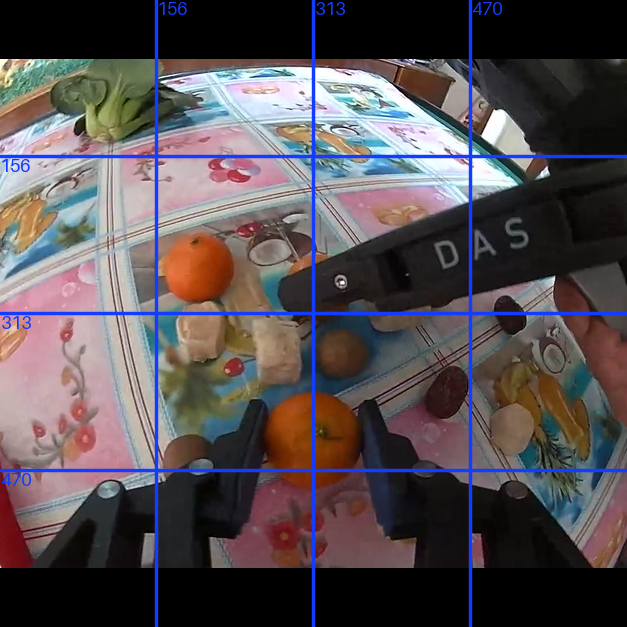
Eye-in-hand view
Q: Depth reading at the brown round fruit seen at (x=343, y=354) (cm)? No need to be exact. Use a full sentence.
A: As far as I can tell, the brown round fruit seen at (x=343, y=354) is 13 cm from the camera.
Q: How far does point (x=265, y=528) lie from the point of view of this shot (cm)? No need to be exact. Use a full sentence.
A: The depth of point (x=265, y=528) is 10 cm.
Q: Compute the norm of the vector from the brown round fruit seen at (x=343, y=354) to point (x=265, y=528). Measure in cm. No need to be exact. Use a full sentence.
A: A string stretched from the brown round fruit seen at (x=343, y=354) to point (x=265, y=528) would measure 8 cm.
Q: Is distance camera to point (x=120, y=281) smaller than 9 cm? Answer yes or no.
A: no
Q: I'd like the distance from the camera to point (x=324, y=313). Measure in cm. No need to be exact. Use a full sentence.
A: The camera depth at point (x=324, y=313) is 15 cm.
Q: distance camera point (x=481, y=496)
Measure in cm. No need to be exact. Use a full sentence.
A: Seen from the camera, point (x=481, y=496) lies at a depth of 6 cm.
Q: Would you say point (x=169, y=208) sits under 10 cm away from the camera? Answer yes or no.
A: no
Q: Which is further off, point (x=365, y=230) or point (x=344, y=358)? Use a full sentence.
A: Of point (x=365, y=230) and point (x=344, y=358), the one sitting further away is point (x=365, y=230).
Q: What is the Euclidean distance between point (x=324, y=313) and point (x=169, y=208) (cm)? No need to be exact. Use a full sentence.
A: In the real scene, point (x=324, y=313) and point (x=169, y=208) are separated by 13 cm, point to point.
